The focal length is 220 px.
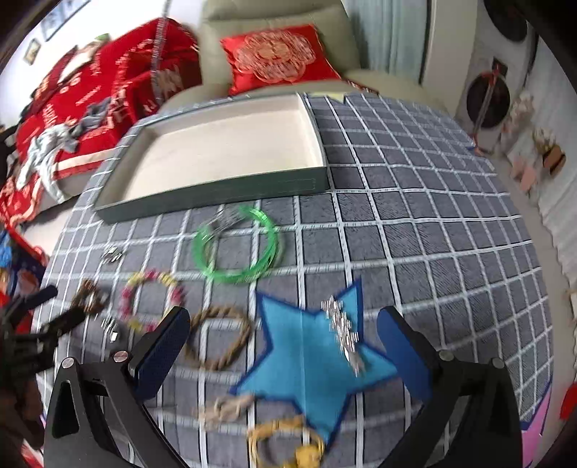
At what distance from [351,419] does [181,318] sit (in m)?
0.136

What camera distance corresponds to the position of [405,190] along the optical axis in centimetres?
21.9

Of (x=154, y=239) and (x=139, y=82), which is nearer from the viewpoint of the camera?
(x=154, y=239)

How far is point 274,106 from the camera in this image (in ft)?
1.042

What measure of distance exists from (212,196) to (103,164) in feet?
1.109

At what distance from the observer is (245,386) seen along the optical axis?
13.8 centimetres

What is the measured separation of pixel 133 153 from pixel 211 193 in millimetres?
221

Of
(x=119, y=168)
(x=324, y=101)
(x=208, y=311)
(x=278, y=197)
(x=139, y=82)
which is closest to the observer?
(x=208, y=311)

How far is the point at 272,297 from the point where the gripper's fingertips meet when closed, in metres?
0.044

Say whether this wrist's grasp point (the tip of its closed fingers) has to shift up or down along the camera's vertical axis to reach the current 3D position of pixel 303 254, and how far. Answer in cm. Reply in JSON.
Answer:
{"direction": "up", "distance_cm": 2.9}

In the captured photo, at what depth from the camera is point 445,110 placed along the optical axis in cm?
47.4

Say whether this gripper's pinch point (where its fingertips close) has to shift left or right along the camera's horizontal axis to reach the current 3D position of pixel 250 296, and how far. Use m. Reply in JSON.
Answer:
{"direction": "left", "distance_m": 0.027}

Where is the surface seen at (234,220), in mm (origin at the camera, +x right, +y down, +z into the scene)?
(-47, -25, 214)

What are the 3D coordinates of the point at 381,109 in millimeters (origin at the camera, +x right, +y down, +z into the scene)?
(185, -255, 328)

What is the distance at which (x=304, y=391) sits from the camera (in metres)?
0.133

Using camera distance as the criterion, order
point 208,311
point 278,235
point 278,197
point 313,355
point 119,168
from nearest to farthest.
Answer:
point 313,355, point 208,311, point 278,235, point 278,197, point 119,168

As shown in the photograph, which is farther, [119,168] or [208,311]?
[119,168]

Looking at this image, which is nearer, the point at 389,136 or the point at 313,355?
the point at 313,355

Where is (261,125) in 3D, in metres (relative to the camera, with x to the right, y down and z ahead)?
(-0.031, -0.184, 0.303)

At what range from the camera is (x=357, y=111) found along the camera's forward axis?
0.324 meters

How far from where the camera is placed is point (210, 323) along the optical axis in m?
0.164

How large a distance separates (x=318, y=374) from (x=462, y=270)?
0.168 m

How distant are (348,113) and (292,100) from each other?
9.8cm

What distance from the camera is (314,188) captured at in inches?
8.55

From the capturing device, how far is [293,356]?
0.148 meters

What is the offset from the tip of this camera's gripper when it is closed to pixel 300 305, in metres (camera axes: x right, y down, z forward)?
(0.013, 0.010, 0.038)

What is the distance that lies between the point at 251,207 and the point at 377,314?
15.3cm
